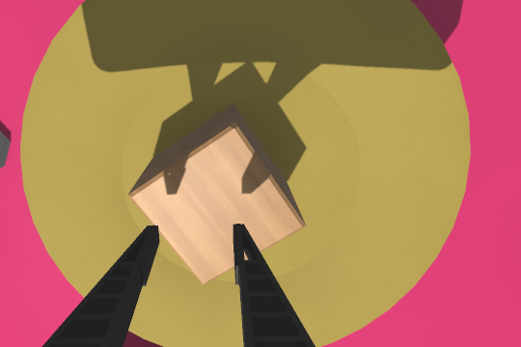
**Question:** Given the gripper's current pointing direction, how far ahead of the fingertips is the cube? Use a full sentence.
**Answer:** The approach depth from the fingertips to the cube is about 0.021 m.

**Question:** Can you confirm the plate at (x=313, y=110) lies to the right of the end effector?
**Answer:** yes

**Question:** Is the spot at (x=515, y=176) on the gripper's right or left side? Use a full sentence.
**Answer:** To grasp the spot at (x=515, y=176), the jaws have to slide right.

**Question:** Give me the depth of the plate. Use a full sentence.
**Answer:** The depth of the plate is 0.178 m.

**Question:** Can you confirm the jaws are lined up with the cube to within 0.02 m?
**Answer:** yes

